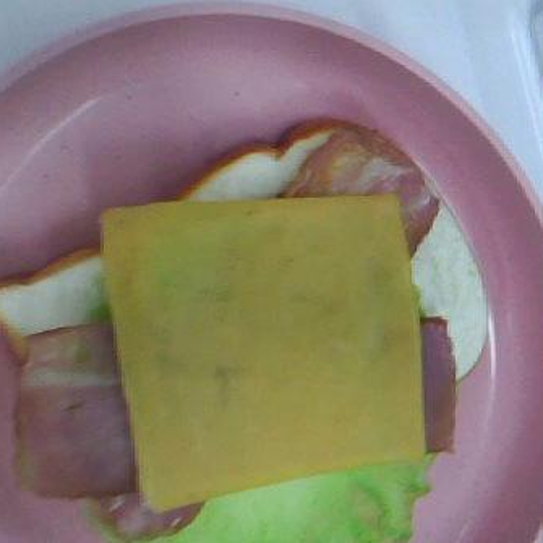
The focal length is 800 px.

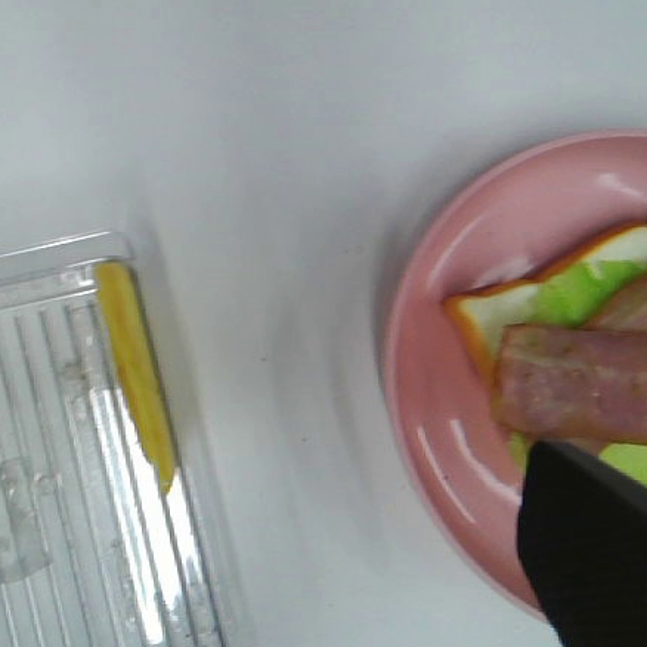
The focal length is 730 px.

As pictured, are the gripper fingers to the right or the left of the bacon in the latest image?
left
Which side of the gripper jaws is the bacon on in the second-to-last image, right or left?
right
